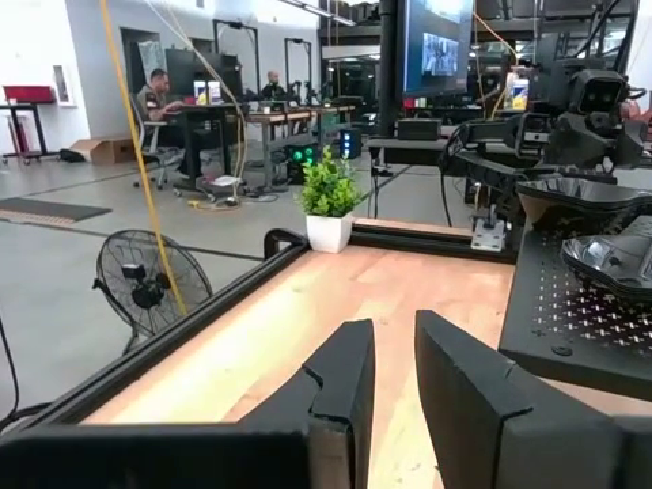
- depth order point (270, 53) vs point (398, 272) - farther: point (270, 53)
- spatial distance point (590, 253) to point (40, 395) (m): 2.04
- camera range to point (246, 266) (m): 2.96
- depth reading for point (68, 155) (m): 6.19
- depth diff point (398, 61) - point (590, 253) (m): 0.86
